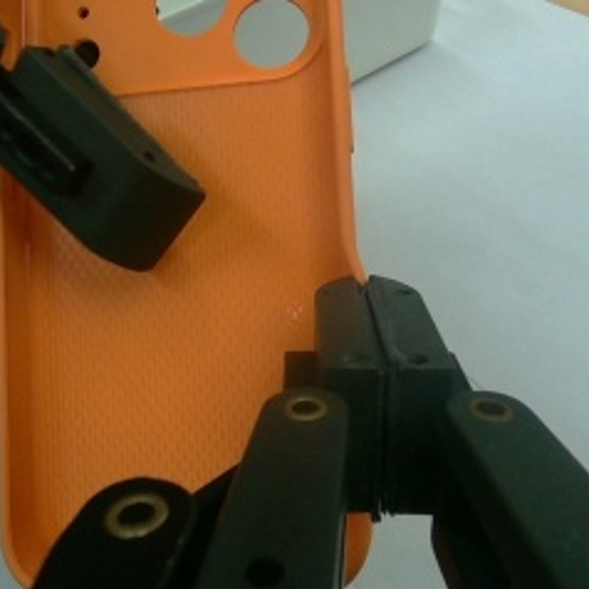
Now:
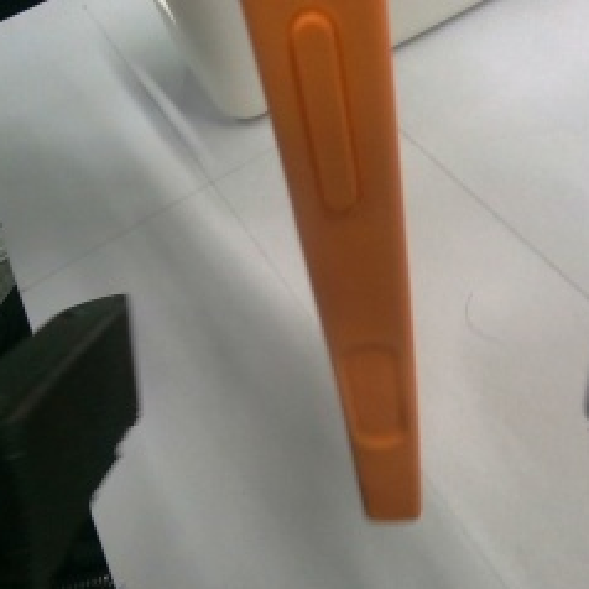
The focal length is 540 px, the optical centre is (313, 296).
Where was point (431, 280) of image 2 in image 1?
hidden
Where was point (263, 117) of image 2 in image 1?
hidden
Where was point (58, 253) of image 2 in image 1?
out of view
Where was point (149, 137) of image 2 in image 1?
hidden
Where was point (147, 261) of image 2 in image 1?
hidden
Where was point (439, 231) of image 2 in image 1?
hidden
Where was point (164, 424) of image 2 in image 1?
hidden
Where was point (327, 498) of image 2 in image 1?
hidden
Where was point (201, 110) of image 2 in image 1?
hidden
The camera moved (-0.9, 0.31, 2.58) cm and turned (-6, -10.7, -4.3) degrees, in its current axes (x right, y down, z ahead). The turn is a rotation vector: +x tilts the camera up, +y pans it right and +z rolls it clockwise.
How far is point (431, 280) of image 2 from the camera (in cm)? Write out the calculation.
Match in image 1: hidden, so can't triangulate
Estimated depth ≈ 22.3 cm
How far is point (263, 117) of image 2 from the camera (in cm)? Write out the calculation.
Match in image 1: hidden, so can't triangulate
Estimated depth ≈ 29.4 cm
